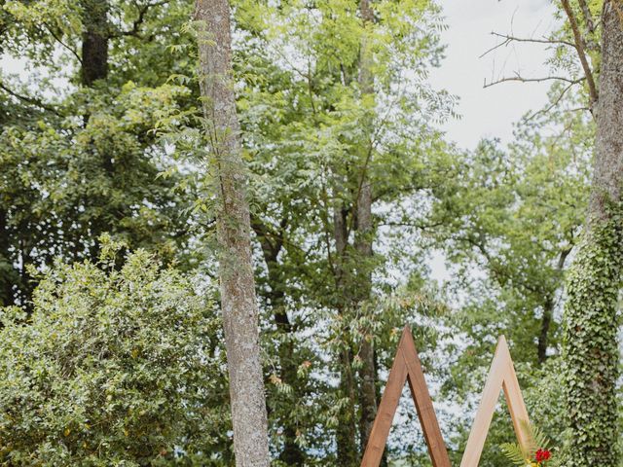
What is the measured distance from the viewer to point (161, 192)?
813cm

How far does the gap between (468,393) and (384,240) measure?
281 cm

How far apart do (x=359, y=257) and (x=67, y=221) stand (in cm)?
385

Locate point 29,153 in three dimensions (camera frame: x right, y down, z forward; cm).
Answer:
(-329, -94, 739)

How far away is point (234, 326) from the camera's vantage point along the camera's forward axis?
4.92 m

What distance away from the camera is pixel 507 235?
35.3 ft

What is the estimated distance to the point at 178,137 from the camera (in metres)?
4.51

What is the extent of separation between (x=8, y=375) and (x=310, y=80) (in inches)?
192

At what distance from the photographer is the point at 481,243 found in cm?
1070

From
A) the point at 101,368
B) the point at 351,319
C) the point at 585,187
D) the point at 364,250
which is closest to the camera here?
the point at 101,368

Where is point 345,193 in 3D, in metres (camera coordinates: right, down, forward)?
(0.43, -0.52, 8.13)

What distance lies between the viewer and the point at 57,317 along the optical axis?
5.49 metres

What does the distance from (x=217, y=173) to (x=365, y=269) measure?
3614 millimetres

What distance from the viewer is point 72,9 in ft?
25.8

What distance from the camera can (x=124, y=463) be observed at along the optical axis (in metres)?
5.32

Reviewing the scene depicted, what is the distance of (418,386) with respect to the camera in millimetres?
4922

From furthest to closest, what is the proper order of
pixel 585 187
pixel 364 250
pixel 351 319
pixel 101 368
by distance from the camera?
pixel 585 187 > pixel 364 250 > pixel 351 319 > pixel 101 368

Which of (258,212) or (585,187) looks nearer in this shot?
(258,212)

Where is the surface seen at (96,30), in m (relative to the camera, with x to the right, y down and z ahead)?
(-2.81, -2.66, 8.30)

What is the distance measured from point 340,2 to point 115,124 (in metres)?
2.98

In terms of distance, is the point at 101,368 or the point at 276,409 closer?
the point at 101,368

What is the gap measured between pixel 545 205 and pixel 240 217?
23.7 feet

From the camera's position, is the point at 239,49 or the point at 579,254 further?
the point at 239,49
